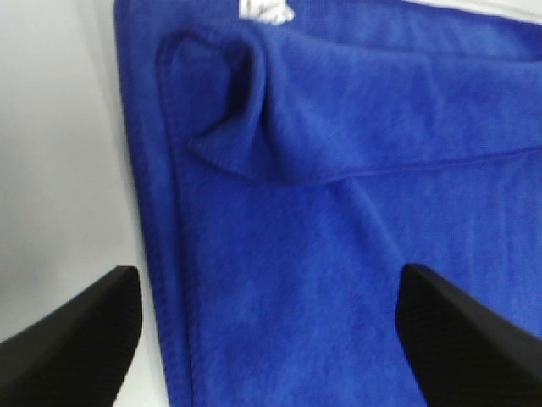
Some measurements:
For the log: distance between point [334, 262] and the bench near [51, 128]? Answer in a sentence.
Answer: Going straight from point [334, 262] to the bench near [51, 128] covers 5.5 in.
For the log: distance between point [463, 25] and the towel near [339, 255]? Answer in a sentence.
Answer: Going straight from point [463, 25] to the towel near [339, 255] covers 7.6 in.
For the log: distance between point [130, 238] and point [480, 103]? Answer in a sentence.
Answer: Going straight from point [130, 238] to point [480, 103] covers 9.9 in.
For the log: distance between point [333, 300] and point [165, 52]? Answer in a sentence.
Answer: Going straight from point [333, 300] to point [165, 52] covers 5.5 in.
What distance is the bench near [51, 128] from the camera at? Answer in a sentence.
Answer: The camera's distance to the bench near [51, 128] comes out to 6.0 in.
What is the distance between the camera and the towel near [339, 255]? Answer in a sentence.
Answer: Measured from the camera, the towel near [339, 255] is 8.4 in away.
Can you tell me whether point [333, 300] or point [165, 52] is closer to the camera? Answer in a sentence.
Answer: Between point [333, 300] and point [165, 52], the one that comes first in depth is point [165, 52].
Quick one: point [480, 103] or point [334, 262], which is farther out from the camera? Answer in a sentence.
Answer: Of point [334, 262] and point [480, 103], the camera is farther from point [480, 103].
